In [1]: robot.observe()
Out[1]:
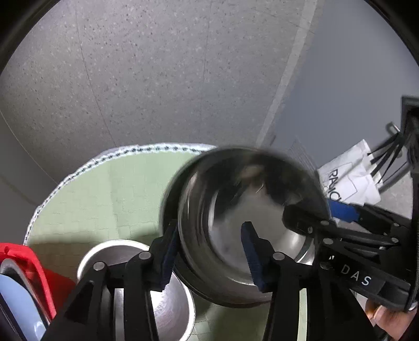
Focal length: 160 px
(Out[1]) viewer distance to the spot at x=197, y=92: 736 mm.
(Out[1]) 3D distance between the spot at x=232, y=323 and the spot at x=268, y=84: 1039 mm.
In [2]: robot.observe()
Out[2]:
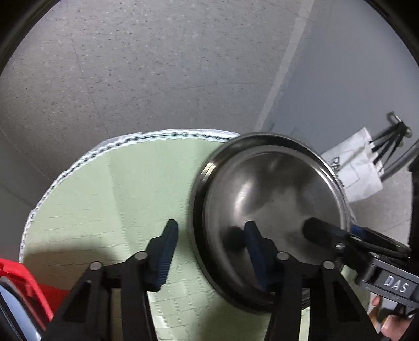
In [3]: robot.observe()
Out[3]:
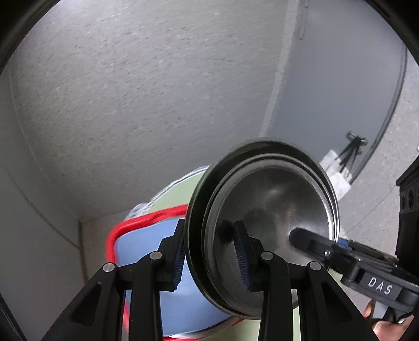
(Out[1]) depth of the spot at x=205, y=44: 520 mm.
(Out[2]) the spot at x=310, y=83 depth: 712 mm.
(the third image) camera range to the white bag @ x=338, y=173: 846 mm.
